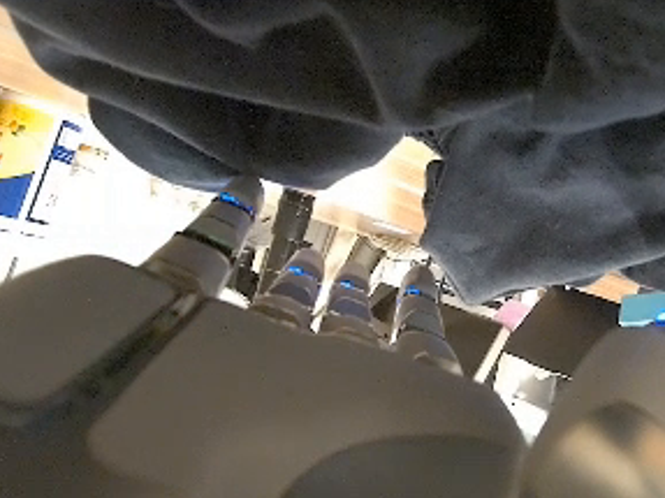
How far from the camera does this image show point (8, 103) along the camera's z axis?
81.7 centimetres

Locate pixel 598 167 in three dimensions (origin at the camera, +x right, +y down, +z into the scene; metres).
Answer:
(0.079, -0.022, 0.137)

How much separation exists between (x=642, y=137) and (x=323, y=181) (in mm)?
108

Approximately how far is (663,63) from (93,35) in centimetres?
13.1

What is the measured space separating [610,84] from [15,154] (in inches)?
35.19

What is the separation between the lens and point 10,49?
420 mm

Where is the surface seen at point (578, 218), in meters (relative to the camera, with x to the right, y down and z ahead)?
(0.082, -0.009, 0.156)

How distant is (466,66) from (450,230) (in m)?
0.106

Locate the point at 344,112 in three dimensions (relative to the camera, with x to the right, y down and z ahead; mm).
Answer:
(4, -29, 118)

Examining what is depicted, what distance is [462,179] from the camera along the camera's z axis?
0.586 ft

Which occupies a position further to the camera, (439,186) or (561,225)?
(439,186)

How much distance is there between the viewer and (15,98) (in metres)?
0.823

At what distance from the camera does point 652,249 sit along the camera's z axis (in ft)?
0.474

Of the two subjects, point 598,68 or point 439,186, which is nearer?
point 598,68

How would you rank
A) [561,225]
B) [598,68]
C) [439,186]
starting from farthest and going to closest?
[439,186] > [561,225] > [598,68]

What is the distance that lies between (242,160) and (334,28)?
0.083 metres

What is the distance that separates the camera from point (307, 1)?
0.304 feet

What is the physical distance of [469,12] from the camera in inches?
3.41

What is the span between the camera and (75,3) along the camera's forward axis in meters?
0.134

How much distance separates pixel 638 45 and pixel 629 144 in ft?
0.292

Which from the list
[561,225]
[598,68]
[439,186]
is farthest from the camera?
[439,186]

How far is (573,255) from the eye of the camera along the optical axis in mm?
164
